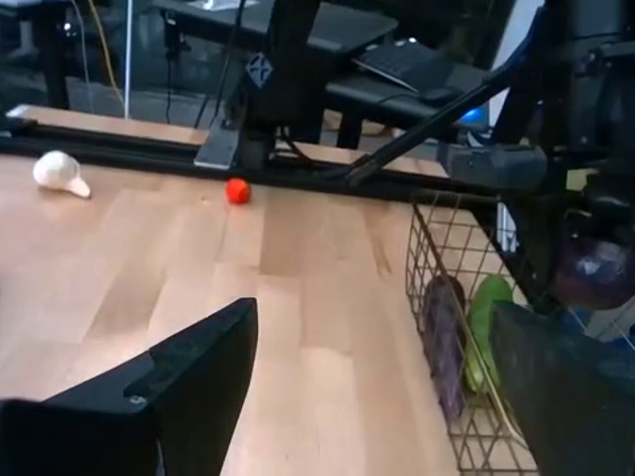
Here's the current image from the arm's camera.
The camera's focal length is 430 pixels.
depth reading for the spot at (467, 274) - 54.2 centimeters.
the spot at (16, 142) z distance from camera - 60.0 centimeters.
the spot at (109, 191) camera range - 56.5 centimeters.
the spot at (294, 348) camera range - 40.0 centimeters.
